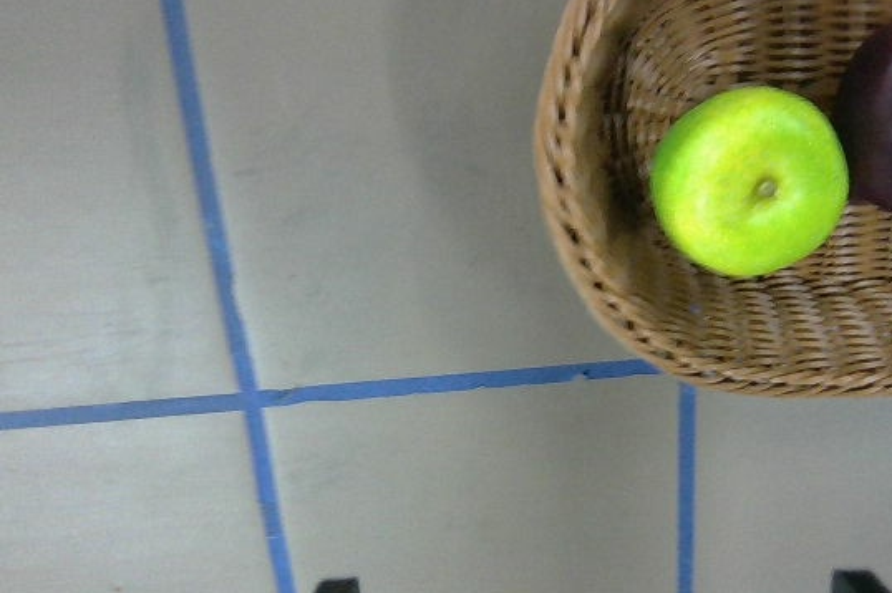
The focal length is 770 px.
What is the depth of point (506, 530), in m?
0.45
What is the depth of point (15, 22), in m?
0.34
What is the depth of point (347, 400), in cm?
41.2
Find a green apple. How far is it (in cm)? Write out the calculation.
Position in the image: (751, 179)
Edges: (660, 227), (838, 138)
Span in pixels = sqrt((838 - 660)**2 + (227 - 138)**2) = 199 px
True span ~ 8.1 cm
Depth = focal length * true span / span in pixels = 770 * 8.1 / 199 = 31.3 cm
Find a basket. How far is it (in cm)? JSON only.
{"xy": [581, 232], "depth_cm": 32.5}
